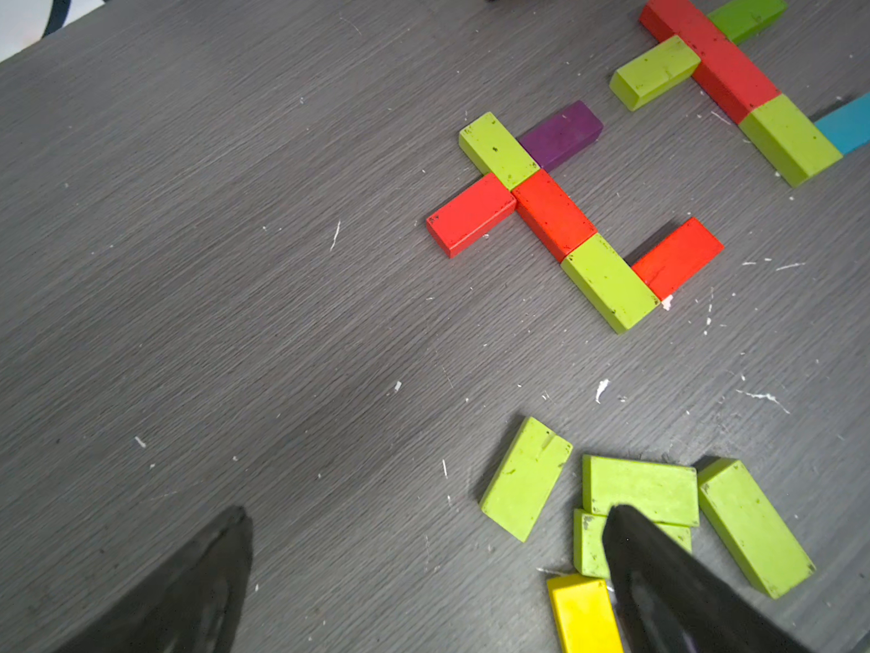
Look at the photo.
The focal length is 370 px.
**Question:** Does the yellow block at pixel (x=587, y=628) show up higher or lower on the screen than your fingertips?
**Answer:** The yellow block at pixel (x=587, y=628) is lower in the image.

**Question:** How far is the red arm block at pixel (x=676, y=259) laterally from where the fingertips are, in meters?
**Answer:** For the red arm block at pixel (x=676, y=259): 0.168 meters right.

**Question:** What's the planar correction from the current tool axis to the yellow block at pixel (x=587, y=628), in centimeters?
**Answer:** In the gripper's frame, pointing the fingers straight at the yellow block at pixel (x=587, y=628) calls for a shift of 8.8 centimeters right and 13.9 centimeters down.

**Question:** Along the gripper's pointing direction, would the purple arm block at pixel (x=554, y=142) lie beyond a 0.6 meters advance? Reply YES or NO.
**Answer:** NO

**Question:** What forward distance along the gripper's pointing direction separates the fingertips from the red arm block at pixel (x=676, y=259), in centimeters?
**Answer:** 17.4 centimeters in the pointing direction.

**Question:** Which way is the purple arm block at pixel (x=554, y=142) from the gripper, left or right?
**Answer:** Right, I think.

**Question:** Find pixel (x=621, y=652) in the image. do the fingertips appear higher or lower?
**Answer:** In the image, the fingertips appear higher than pixel (x=621, y=652).

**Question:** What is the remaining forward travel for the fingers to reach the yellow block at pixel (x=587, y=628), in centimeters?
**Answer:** Approximately 4.4 centimeters.

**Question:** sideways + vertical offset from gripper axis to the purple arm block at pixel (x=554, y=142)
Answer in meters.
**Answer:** To center the purple arm block at pixel (x=554, y=142) on the tool axis, the gripper moves 0.096 meters right and 0.074 meters up.

